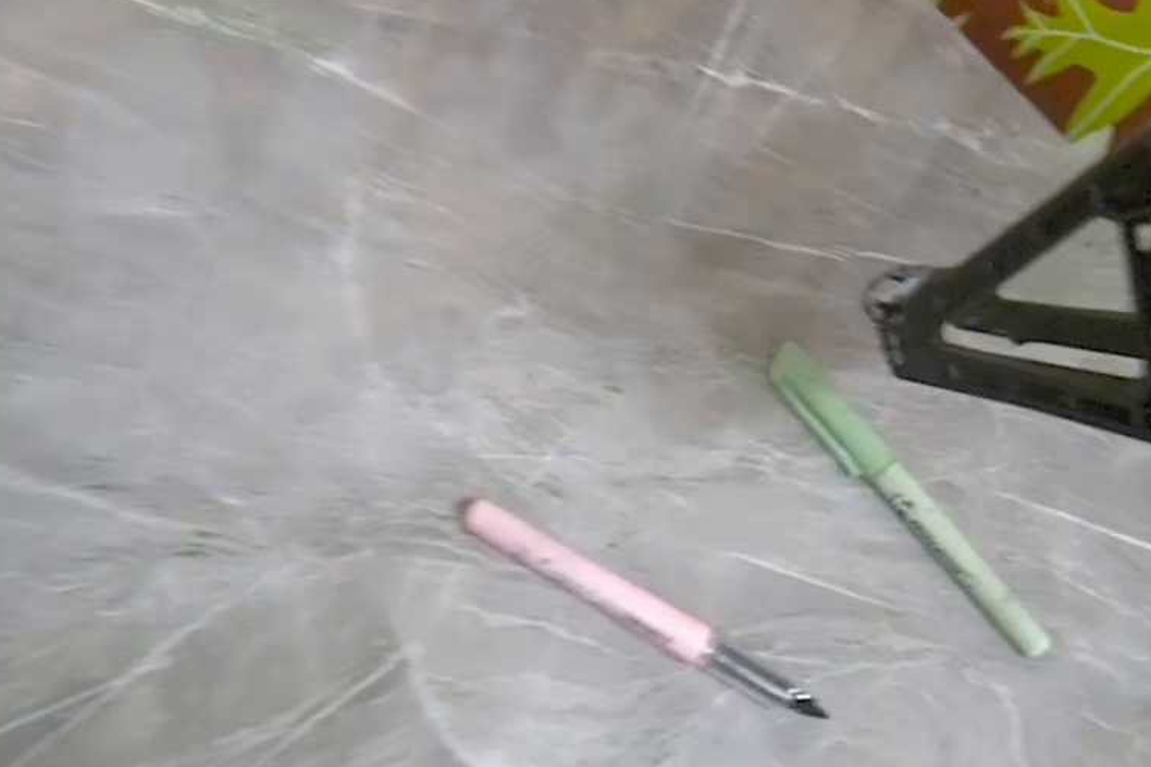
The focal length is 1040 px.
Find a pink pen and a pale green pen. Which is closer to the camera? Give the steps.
Pink pen: pixel (489, 525), depth ≈ 31.0 cm
Pale green pen: pixel (850, 440), depth ≈ 37.9 cm
Compare the depths: 31.0 < 37.9
Answer: pink pen
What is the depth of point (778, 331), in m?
0.411
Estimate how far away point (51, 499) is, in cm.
27.6
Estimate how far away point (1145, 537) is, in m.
0.421
